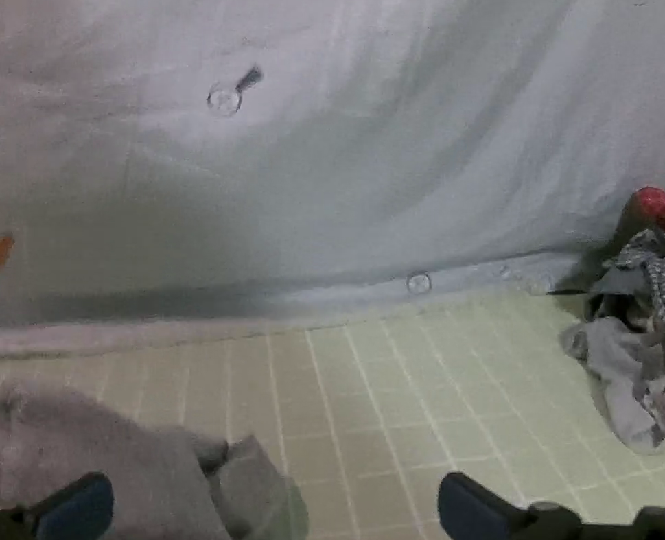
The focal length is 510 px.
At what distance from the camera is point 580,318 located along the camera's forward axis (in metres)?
0.55

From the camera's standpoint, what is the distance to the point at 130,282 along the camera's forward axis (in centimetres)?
47.5

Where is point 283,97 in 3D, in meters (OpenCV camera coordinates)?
(-0.040, -0.153, 0.429)

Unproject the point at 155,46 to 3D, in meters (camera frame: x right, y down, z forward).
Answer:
(-0.147, -0.201, 0.398)

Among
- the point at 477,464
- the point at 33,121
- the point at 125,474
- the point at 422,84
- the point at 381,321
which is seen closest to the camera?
the point at 125,474

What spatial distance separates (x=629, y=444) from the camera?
34.6 centimetres

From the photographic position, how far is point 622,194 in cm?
56.3

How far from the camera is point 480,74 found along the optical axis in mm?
465

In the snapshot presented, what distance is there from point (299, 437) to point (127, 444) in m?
0.16

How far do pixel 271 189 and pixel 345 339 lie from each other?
6.29 inches

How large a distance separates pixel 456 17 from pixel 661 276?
32.0 centimetres

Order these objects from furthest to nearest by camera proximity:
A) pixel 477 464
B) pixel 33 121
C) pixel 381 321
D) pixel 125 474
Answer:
pixel 381 321
pixel 33 121
pixel 477 464
pixel 125 474

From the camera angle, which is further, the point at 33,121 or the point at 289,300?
the point at 289,300

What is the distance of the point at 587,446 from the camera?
0.35 m

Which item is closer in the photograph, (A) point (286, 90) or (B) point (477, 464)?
(B) point (477, 464)

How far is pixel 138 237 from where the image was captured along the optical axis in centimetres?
45.4

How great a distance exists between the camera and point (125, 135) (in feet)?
1.36

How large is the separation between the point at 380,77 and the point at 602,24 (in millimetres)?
293

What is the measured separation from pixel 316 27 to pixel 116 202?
23.8 cm

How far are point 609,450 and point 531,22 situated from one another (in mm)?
411

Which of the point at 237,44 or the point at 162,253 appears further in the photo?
the point at 162,253

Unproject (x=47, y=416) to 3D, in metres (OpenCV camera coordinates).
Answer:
(-0.141, 0.069, 0.216)

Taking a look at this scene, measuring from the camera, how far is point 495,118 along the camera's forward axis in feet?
1.60
